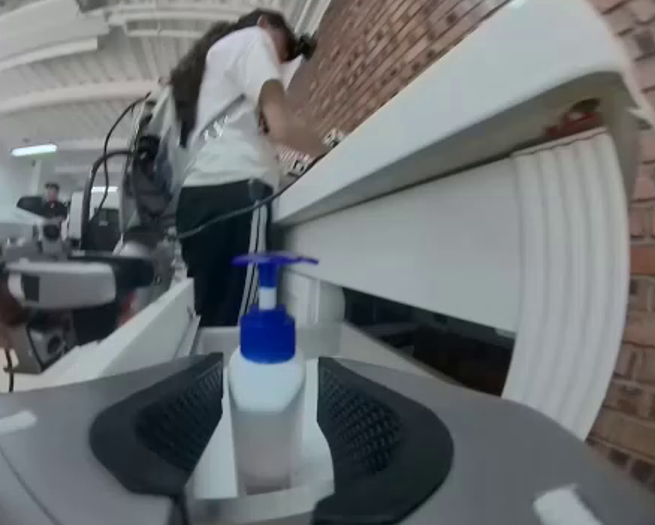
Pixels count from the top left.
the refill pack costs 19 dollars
<question>How far is the point at 395,171 from where the picture was taken, in centimeters?</question>
<answer>about 16 cm</answer>
<question>Range to the bottle located at 268,397, in centimeters?</question>
<answer>about 8 cm</answer>
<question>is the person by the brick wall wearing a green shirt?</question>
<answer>no, the shirt is white</answer>
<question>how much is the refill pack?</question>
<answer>the refill pack is 19 dollars.</answer>
<question>Length of the straight line joining the point at 243,44 and the bottle located at 268,397, in centimeters?</question>
<answer>about 66 cm</answer>
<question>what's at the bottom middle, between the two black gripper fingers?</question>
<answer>a white pump bottle with a blue top</answer>
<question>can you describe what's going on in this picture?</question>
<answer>a gripper is around a pump bottle while a person with long dark hair leans over a white ledge next to a brick wall, with some equipment off to the left.</answer>
<question>How far does the camera sit from the point at 386,163, in centimeters?</question>
<answer>about 15 cm</answer>
